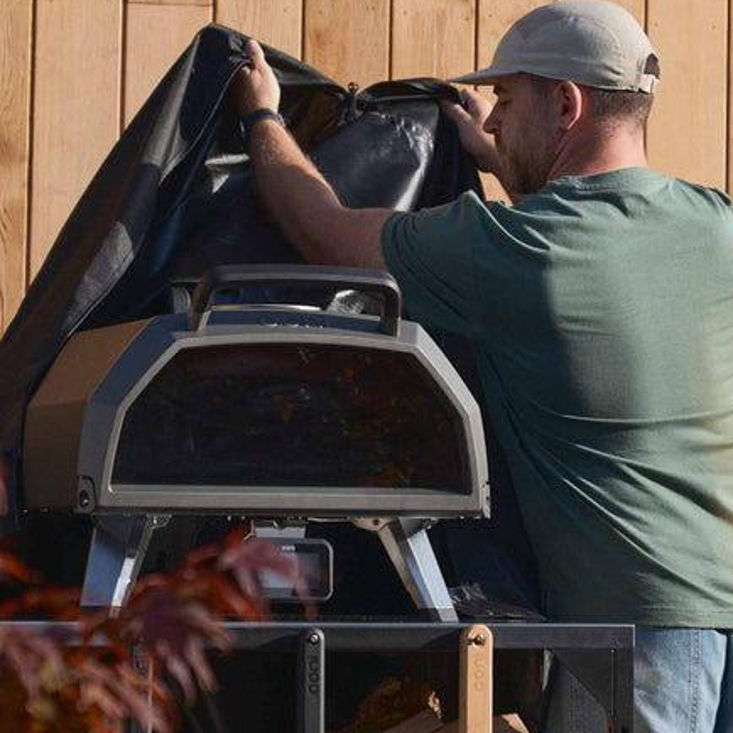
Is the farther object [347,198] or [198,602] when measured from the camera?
[347,198]

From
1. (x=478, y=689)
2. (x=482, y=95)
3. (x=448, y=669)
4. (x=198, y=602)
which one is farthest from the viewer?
(x=482, y=95)

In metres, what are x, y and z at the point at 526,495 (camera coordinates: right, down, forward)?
(0.25, 0.20, 5.80)

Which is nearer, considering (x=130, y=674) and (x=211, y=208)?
(x=130, y=674)

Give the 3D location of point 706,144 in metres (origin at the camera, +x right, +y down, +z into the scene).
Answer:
(0.70, -0.46, 7.70)

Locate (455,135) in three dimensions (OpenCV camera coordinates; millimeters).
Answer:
(154, -402, 6538)

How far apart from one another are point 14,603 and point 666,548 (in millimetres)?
1876

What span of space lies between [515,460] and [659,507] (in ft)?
0.93

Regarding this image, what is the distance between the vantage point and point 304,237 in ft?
19.4

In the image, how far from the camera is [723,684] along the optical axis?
572 centimetres

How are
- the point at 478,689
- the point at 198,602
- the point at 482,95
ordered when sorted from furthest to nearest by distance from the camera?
the point at 482,95
the point at 478,689
the point at 198,602

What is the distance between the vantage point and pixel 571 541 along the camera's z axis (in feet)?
18.7

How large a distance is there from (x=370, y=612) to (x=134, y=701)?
2552mm

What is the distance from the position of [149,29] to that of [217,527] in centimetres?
163

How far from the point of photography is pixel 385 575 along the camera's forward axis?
6.05 meters

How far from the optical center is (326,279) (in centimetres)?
493

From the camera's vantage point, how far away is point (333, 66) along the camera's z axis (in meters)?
7.40

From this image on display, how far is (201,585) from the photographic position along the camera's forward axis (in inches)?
136

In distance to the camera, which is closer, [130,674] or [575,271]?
[130,674]

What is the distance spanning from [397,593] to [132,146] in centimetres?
84

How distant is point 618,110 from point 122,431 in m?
1.43

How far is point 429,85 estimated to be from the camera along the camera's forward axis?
650 cm

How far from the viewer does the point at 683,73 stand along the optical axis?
769 centimetres
